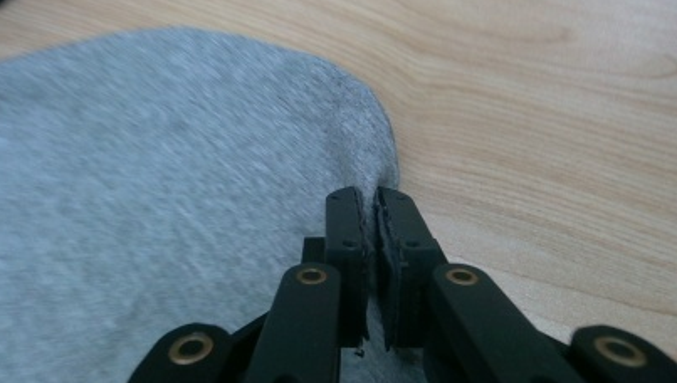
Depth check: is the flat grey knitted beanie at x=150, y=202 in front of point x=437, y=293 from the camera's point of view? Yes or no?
No.
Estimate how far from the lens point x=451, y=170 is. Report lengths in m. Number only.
0.13
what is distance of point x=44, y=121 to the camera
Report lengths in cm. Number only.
14
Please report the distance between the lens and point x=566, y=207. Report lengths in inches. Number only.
5
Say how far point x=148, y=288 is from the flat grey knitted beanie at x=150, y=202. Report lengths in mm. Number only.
41
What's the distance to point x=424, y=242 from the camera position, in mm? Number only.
78
